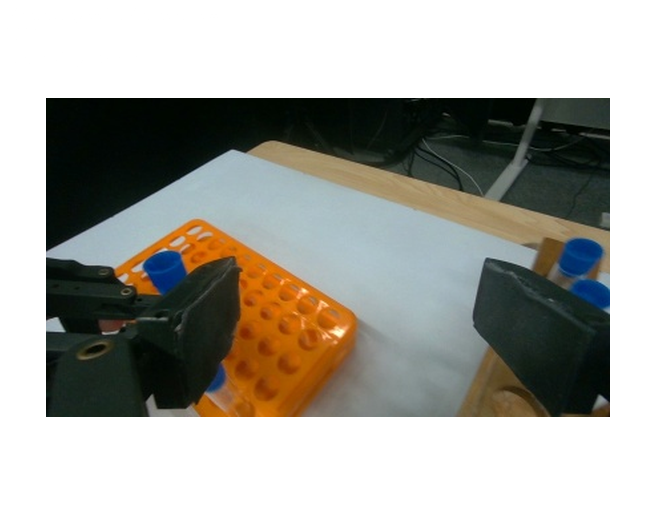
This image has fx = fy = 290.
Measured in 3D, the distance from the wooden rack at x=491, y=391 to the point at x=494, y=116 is 210.2 cm.
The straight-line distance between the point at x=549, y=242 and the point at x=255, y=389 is 23.6 cm.
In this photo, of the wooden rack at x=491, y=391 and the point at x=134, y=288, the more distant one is the wooden rack at x=491, y=391.
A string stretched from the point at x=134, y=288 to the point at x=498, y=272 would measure 18.2 cm.
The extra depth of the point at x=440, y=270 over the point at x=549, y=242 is 10.0 cm.
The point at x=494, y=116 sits 181.4 cm from the camera.
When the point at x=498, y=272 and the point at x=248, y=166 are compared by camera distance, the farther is the point at x=248, y=166.
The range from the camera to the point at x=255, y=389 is 19.8 cm.
